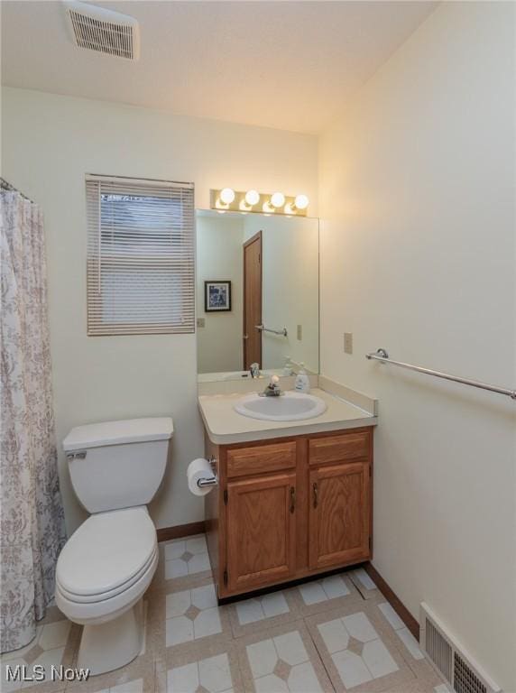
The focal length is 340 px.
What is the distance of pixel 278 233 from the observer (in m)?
2.20

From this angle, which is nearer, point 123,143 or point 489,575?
point 489,575

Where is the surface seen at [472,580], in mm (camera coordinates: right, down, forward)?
(750, 820, 1188)

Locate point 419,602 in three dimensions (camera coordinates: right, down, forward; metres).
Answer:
(0.69, 1.08, 1.44)

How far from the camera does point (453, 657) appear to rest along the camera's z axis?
1.25 m

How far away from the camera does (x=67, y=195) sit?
1809 mm

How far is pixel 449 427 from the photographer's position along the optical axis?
1270 millimetres

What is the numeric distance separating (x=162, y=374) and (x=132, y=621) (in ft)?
3.77

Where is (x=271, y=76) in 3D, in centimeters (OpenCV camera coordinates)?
(6, -128, 161)

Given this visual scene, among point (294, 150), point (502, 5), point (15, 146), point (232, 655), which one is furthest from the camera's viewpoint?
point (294, 150)

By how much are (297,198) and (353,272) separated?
0.66 m

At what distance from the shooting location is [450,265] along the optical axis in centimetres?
124

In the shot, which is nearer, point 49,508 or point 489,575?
point 489,575

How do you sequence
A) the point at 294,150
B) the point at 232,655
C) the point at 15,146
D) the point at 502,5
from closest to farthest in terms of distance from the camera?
1. the point at 502,5
2. the point at 232,655
3. the point at 15,146
4. the point at 294,150

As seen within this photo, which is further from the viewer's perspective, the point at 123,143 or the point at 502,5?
the point at 123,143

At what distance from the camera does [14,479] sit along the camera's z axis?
1391 millimetres

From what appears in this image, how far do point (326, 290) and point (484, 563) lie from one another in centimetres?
155

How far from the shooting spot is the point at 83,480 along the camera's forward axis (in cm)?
167

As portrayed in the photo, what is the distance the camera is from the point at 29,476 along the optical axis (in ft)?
4.75

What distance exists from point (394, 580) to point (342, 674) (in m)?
0.46

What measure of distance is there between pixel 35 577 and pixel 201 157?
2.31m

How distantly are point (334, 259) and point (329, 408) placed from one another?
0.90 meters

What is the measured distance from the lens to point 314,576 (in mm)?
1754
